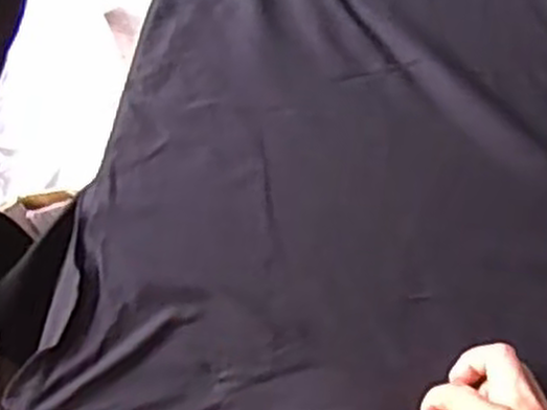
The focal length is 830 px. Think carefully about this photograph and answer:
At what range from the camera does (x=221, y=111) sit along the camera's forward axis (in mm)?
685

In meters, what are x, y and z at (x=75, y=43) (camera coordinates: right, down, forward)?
(-0.362, -0.299, 1.539)

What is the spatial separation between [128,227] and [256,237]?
0.325 feet

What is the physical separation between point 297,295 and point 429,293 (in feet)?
0.317

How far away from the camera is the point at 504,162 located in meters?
0.643

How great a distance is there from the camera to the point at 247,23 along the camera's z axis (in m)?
0.726

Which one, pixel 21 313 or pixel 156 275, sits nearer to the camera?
pixel 156 275

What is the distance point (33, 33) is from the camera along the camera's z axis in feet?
4.945

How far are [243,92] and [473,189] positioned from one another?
0.207 meters

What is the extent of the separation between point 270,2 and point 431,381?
0.360 m

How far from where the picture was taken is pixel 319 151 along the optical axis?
2.168 ft

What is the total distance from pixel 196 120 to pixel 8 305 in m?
0.216

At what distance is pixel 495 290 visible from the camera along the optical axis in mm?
597

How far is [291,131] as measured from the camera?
2.202ft

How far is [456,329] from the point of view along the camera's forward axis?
588mm

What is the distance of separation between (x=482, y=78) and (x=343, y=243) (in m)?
0.187

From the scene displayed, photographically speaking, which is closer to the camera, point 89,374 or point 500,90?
point 89,374

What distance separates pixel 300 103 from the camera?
0.684m

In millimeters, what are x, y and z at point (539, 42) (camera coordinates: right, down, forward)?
(227, -139, 692)

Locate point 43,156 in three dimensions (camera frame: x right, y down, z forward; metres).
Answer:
(-0.433, -0.093, 1.589)
